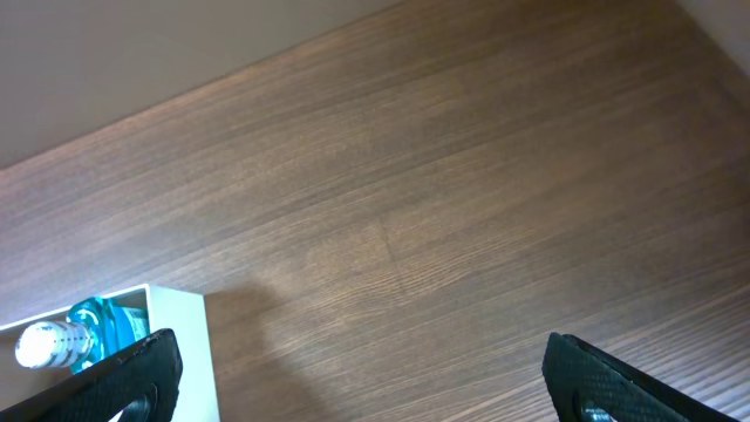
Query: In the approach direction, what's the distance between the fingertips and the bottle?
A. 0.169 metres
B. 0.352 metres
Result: A
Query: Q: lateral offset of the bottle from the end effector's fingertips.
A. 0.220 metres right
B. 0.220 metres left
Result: B
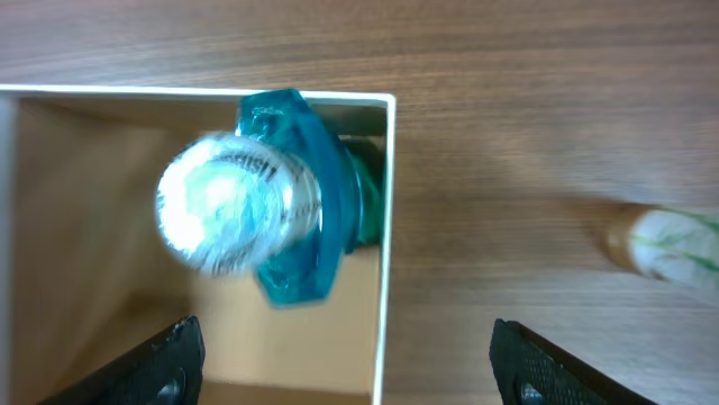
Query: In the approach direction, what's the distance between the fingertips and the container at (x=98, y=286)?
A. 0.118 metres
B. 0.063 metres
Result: A
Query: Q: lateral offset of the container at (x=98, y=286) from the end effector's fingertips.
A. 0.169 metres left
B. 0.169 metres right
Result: A
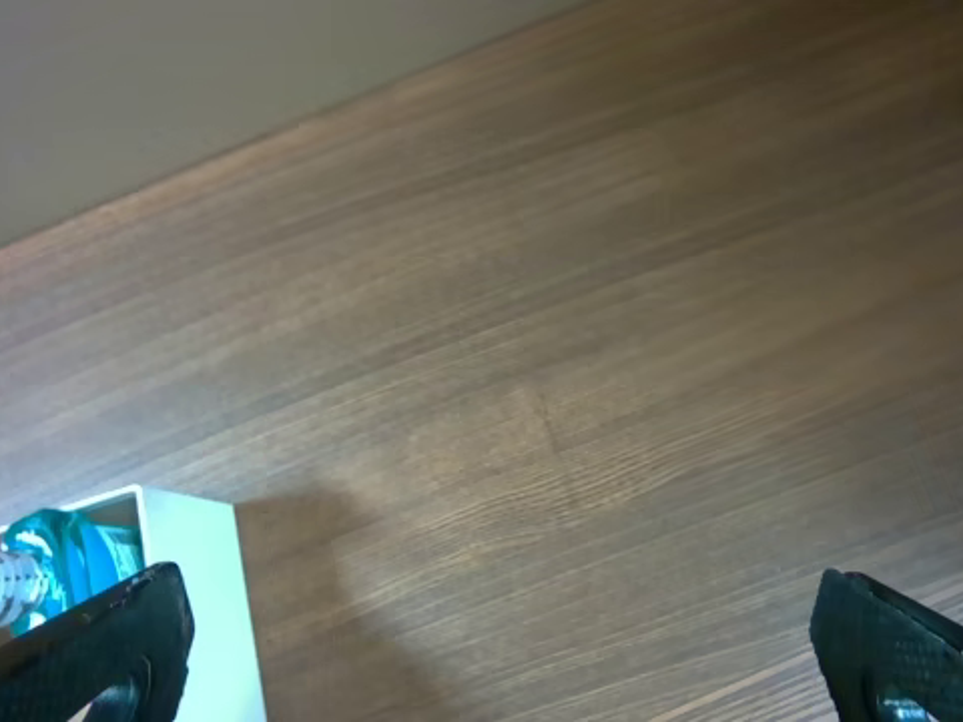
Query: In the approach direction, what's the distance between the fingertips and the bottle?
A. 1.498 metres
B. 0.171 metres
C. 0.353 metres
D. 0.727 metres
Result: B
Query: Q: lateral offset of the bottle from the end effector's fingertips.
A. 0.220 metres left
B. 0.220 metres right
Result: A
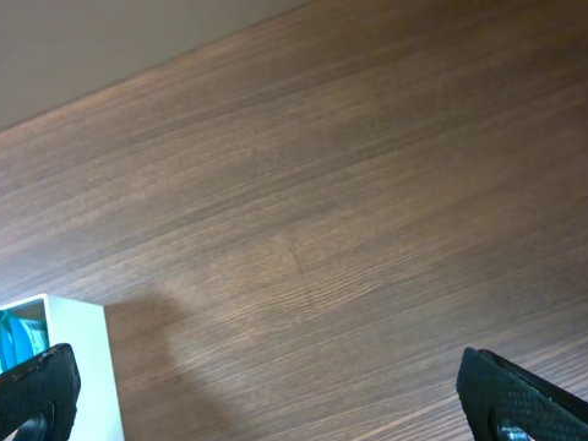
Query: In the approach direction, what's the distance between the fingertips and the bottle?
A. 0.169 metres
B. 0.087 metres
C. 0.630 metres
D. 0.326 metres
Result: A
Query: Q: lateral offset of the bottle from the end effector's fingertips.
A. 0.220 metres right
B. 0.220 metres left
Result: B
